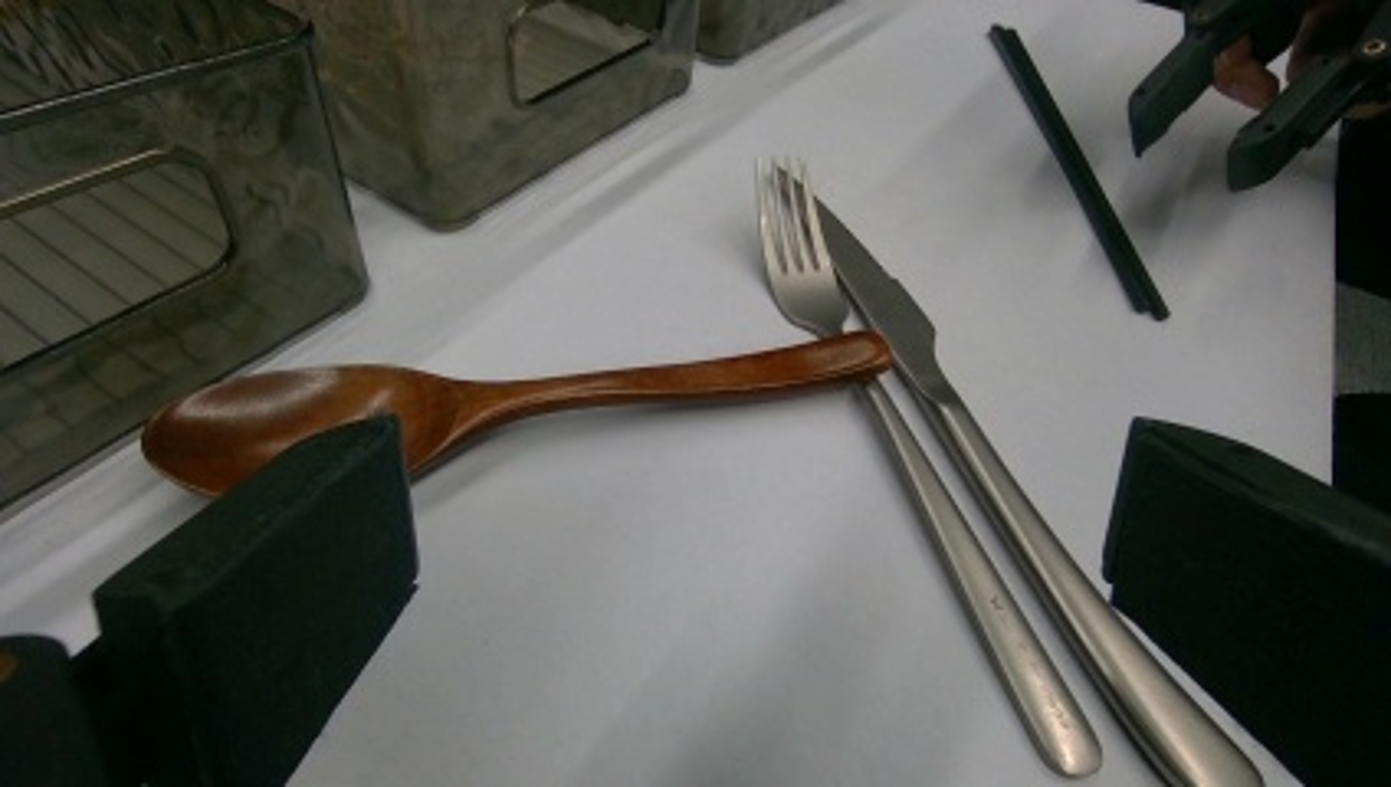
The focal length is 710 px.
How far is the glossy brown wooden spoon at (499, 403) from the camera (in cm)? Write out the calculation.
Actual size ≈ 18.3 cm
Edges: (142, 444), (892, 359)
Size in the image = √((892 − 142)² + (444 − 359)²) = 755 px
Depth = focal length × actual size ÷ size in the image = 710 × 18.3 ÷ 755 = 17.2 cm
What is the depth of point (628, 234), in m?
0.246
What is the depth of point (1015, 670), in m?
0.155
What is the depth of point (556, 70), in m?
0.317
